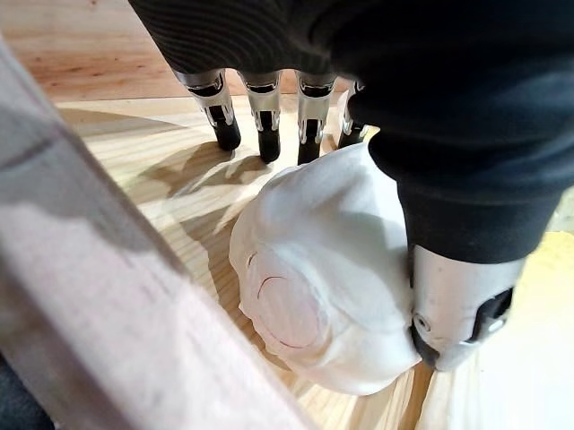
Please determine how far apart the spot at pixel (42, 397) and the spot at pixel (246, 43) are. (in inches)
Around 4.5 in.
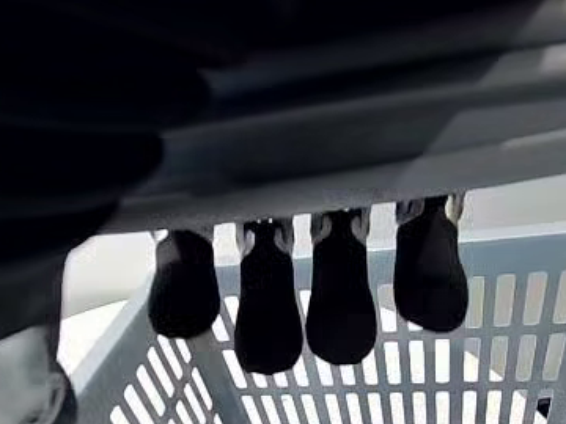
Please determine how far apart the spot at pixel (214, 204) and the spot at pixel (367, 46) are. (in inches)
Around 1.2 in.
